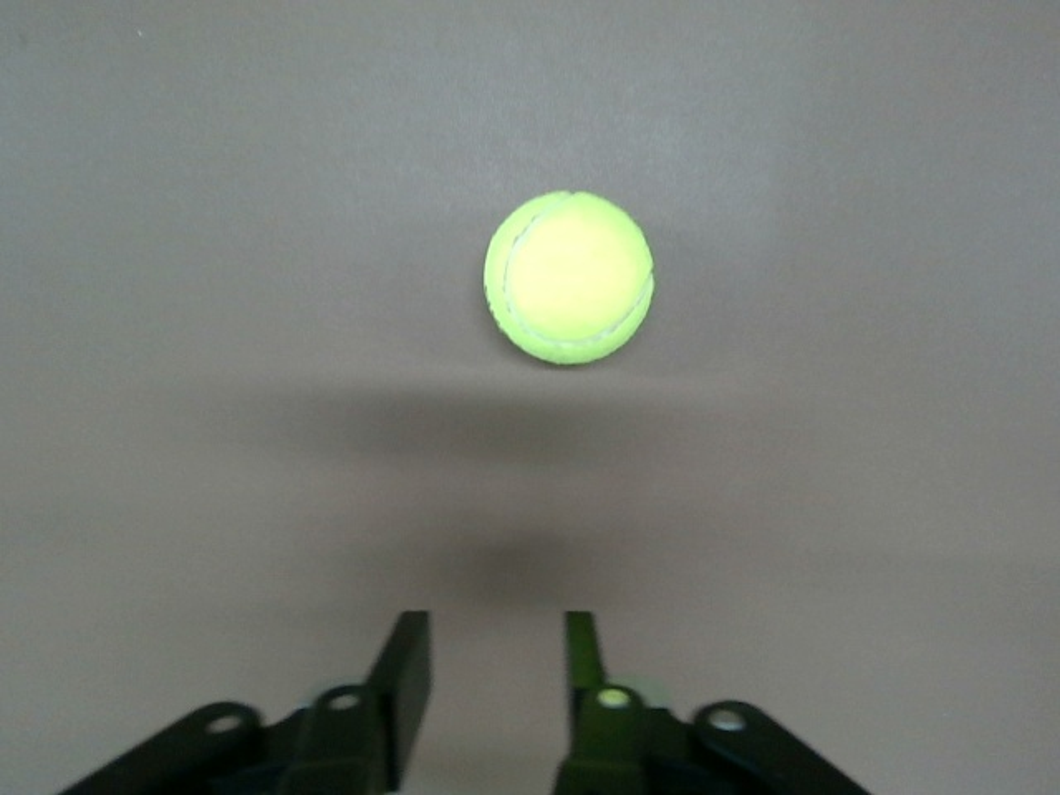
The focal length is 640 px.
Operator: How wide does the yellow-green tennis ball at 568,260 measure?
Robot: about 6.2 centimetres
